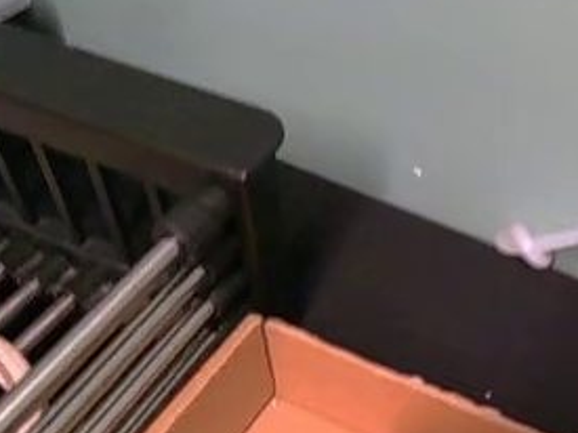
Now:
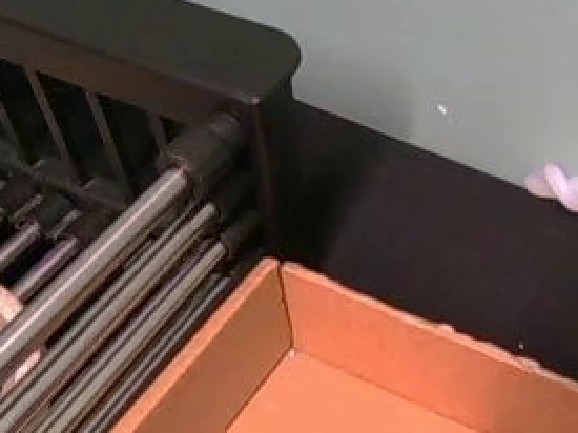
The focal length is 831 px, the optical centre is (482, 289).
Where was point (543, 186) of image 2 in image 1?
[510, 243]
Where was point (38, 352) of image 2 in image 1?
[41, 409]
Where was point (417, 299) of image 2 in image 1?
[390, 351]
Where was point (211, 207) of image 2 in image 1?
[201, 270]
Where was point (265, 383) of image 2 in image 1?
[249, 430]
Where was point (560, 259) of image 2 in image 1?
[525, 312]
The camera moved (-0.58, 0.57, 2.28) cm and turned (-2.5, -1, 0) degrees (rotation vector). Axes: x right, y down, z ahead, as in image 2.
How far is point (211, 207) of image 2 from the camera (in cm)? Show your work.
Match in image 1: (201, 270)
Lens distortion: small
Corrected for the turn = (201, 270) rotated by (2.5, 1, 0) degrees = (217, 234)
Parallax in y = 234 - 207 = 27 px
Pixels from centre = 234 - 289 = -55 px
Depth = (focal length * move down - pixels from centre * move ahead) / parallax = (831 * 0.57 - (-55) * 2.28) / 27 = (473.67 - (-125.4)) / 27 = 599.07 / 27 = 22.2 cm
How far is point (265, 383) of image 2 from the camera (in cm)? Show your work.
Match in image 1: (249, 430)
Lens distortion: small
Corrected for the turn = (249, 430) rotated by (2.5, 1, 0) degrees = (266, 392)
Parallax in y = 392 - 383 = 9 px, too small to triangulate
Depth ~ 25.7 cm
